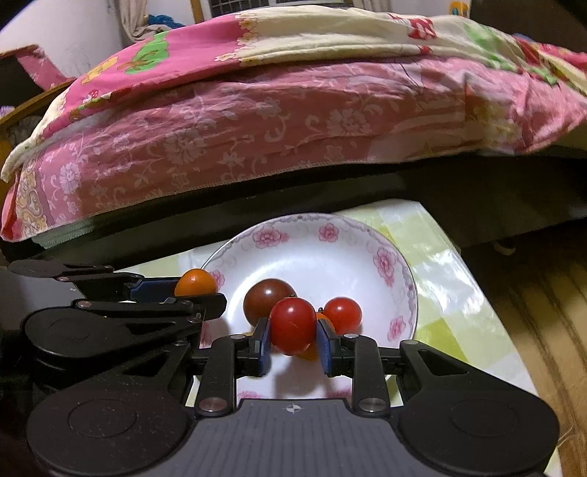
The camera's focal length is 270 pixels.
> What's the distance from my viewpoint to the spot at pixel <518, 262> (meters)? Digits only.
0.530
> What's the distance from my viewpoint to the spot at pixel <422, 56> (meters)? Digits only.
0.232
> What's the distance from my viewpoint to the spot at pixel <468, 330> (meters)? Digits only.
0.177
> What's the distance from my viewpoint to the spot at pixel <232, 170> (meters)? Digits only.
0.265
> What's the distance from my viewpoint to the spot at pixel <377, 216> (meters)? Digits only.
0.273
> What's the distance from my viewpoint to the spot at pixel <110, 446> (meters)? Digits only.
0.034
